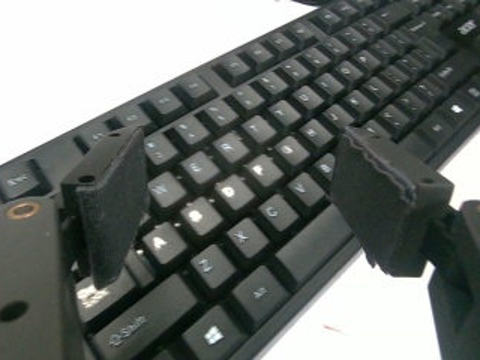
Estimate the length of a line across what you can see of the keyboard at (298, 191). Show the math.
Physical size ≈ 12.9 cm
Endpoints: (229, 52), (338, 270)
Size in pixels = √((338 - 229)² + (270 - 52)²) = 244 px
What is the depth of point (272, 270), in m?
0.135
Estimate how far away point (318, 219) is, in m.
0.145
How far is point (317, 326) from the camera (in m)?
0.140
